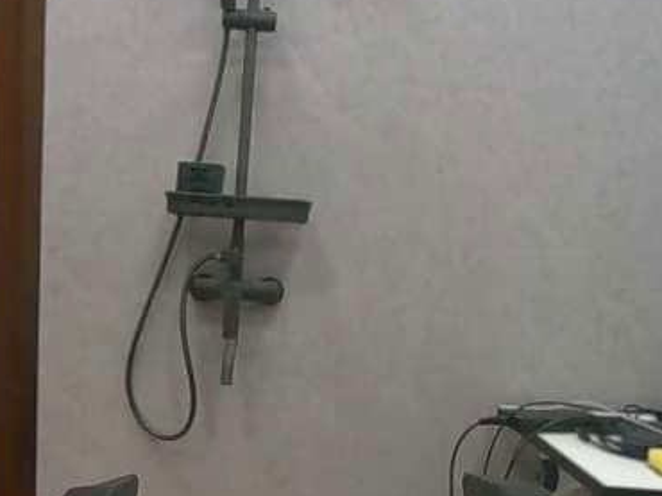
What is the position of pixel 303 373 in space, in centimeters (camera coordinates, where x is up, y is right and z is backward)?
(-26.4, -5.9, -146.9)

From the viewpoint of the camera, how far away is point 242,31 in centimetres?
145.1

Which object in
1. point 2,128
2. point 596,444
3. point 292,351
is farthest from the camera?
point 292,351

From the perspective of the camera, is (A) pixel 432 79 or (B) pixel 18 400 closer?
(B) pixel 18 400

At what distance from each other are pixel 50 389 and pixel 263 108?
73.7cm

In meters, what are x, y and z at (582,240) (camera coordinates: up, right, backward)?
(0.011, 0.513, -1.509)

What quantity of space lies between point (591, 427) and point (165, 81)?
41.07 inches

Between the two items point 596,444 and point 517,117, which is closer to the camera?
point 596,444

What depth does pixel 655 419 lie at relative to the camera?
53.38 inches

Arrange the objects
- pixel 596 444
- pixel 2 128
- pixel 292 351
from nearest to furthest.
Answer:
pixel 2 128 < pixel 596 444 < pixel 292 351

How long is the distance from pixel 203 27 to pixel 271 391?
2.474 feet

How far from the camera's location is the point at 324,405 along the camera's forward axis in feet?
4.831

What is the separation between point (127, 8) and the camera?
1.444m

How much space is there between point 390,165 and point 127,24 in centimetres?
60.3

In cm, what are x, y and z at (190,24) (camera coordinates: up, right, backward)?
(44.7, -28.4, -145.2)

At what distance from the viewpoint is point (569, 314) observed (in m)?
1.508

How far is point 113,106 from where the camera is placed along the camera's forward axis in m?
1.441

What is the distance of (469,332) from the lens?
58.79 inches

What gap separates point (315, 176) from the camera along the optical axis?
4.827 ft

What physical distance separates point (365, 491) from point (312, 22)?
97.6 cm

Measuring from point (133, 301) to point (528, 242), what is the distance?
827mm

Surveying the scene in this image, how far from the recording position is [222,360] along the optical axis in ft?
4.771
